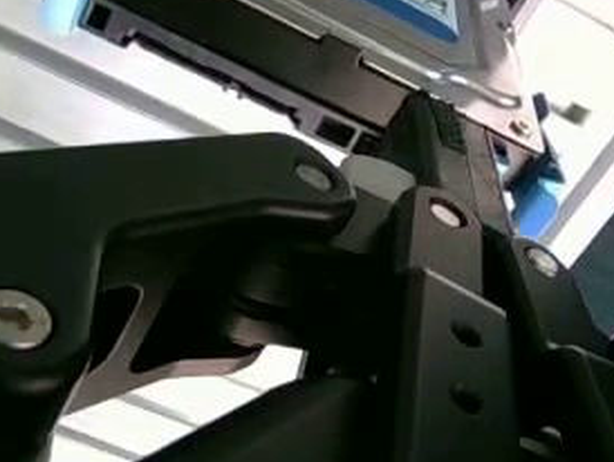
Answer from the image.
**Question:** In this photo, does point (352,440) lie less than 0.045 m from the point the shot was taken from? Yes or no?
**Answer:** no

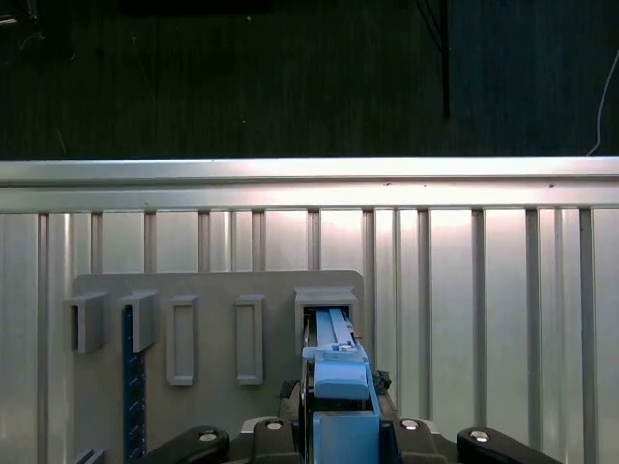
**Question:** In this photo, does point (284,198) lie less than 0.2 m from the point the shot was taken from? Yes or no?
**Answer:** no

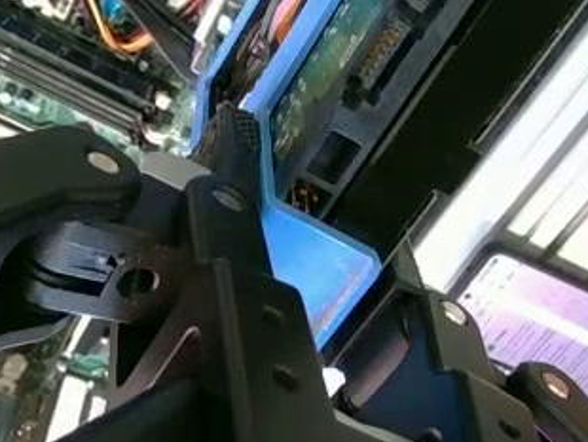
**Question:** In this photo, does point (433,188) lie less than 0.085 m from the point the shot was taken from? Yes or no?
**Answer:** no

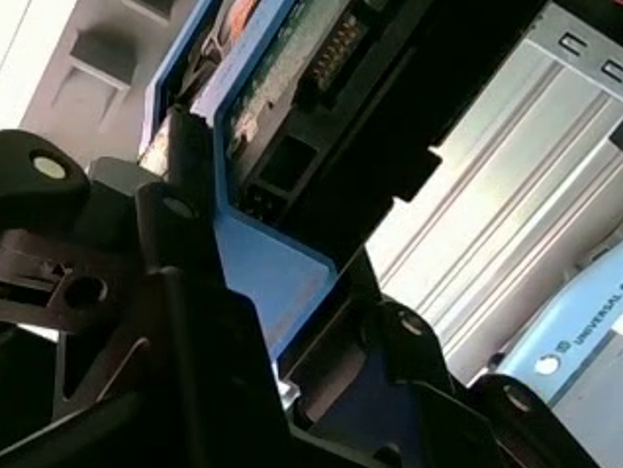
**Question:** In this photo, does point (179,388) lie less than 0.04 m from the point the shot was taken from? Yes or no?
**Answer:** no

